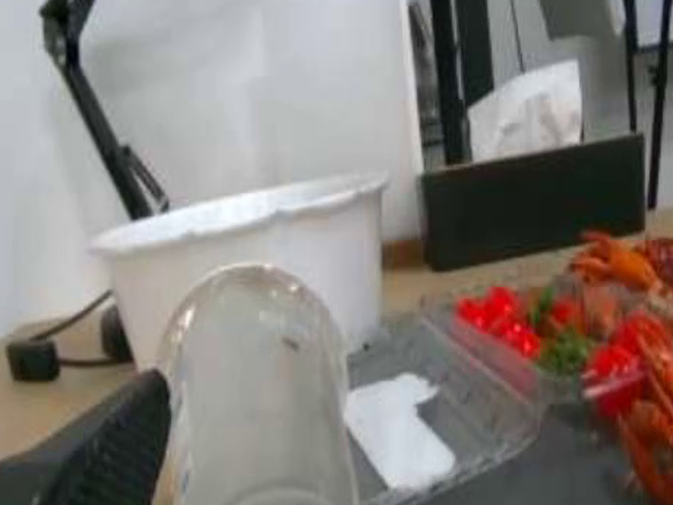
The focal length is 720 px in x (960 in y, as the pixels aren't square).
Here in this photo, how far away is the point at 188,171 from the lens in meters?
0.849

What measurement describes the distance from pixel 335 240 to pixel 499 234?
0.285 metres

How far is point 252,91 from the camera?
828 mm

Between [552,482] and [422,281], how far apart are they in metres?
0.407

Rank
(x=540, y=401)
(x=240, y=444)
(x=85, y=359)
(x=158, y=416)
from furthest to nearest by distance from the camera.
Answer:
1. (x=85, y=359)
2. (x=540, y=401)
3. (x=240, y=444)
4. (x=158, y=416)

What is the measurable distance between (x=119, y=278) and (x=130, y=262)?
0.020 m

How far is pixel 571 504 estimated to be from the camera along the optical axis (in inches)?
11.03

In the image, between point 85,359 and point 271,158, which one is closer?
point 85,359

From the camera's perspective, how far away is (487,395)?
348 millimetres

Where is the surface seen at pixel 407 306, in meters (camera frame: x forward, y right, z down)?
(0.631, 0.066, 0.037)

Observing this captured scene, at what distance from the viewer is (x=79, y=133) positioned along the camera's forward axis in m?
0.859

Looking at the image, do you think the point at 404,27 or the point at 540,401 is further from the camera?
the point at 404,27

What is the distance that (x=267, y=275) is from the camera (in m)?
0.326

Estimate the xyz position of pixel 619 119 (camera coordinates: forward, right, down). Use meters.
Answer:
(2.677, 1.093, -0.381)

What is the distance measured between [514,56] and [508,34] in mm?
67

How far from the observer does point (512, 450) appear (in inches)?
11.88

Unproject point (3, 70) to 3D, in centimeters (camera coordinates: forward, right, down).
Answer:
(85.5, -37.4, -15.3)

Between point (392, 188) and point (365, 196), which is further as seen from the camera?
point (392, 188)

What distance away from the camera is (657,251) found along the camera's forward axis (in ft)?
1.636

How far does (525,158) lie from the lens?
0.702 m

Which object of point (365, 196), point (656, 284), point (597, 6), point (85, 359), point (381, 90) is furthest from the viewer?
point (597, 6)

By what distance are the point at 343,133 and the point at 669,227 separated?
14.03 inches

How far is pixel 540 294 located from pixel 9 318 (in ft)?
2.257
